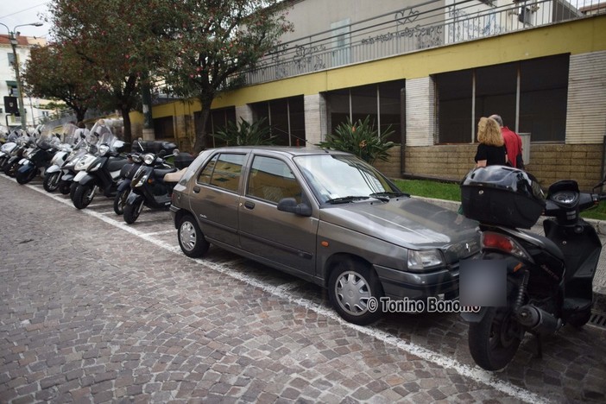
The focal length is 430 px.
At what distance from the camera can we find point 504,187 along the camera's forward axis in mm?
2881

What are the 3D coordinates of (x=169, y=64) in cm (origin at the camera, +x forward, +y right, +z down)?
(1358, -421, -434)

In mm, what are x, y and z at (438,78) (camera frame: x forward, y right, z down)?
(11344, 3559, -3241)

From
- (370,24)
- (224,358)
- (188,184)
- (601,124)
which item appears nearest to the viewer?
(224,358)

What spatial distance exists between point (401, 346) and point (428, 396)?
0.68 meters

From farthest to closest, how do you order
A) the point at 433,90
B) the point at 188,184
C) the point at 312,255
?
1. the point at 433,90
2. the point at 188,184
3. the point at 312,255

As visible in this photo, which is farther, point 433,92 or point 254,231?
point 433,92

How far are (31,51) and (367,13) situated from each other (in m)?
20.1

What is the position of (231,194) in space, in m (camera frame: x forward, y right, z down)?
(5.11, -0.85, -0.09)

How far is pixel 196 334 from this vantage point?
3705mm

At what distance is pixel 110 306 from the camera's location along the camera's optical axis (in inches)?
169

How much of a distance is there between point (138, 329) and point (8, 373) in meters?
0.97

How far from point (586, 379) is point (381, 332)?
1.50m

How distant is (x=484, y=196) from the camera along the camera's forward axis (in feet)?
9.75

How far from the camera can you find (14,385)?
9.86ft

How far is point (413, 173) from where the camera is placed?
11867 millimetres

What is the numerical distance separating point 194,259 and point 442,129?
8328mm

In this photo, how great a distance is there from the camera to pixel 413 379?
3.07 m

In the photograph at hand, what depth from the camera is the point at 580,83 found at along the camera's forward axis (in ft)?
28.8

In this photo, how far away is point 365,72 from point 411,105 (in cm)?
193

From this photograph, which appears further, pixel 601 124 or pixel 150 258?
pixel 601 124

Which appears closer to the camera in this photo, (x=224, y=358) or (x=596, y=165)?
(x=224, y=358)

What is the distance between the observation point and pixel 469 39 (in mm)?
10375
